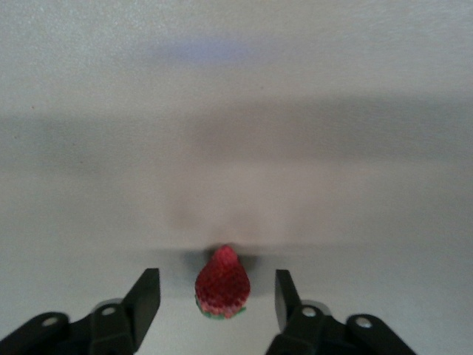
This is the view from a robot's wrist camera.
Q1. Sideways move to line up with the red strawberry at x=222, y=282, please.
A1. 0.2 cm to the right

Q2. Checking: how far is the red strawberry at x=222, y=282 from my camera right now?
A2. 15.6 cm

